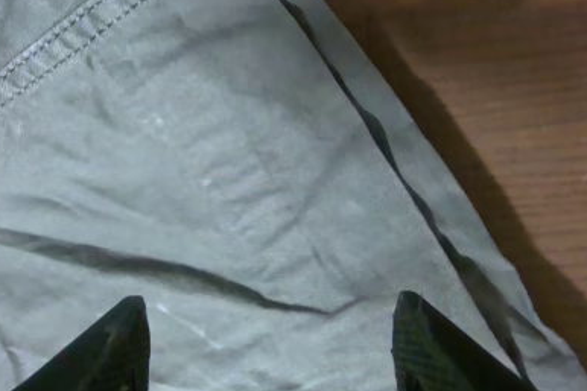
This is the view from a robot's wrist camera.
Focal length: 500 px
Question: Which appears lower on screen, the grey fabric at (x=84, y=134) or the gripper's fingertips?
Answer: the gripper's fingertips

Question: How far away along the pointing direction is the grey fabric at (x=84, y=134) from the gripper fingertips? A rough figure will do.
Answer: 10 cm

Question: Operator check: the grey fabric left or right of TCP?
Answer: left

